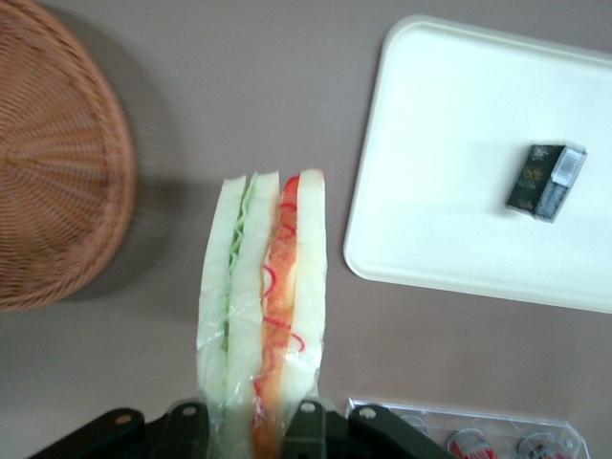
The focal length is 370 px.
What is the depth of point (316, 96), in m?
0.37
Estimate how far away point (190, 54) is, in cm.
35.6
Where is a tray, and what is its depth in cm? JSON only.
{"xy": [449, 142], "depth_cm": 39.1}
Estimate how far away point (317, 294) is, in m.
0.13
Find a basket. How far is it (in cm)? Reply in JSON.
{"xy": [52, 163], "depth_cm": 36.2}
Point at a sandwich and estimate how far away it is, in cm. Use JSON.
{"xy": [261, 316], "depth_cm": 12.4}
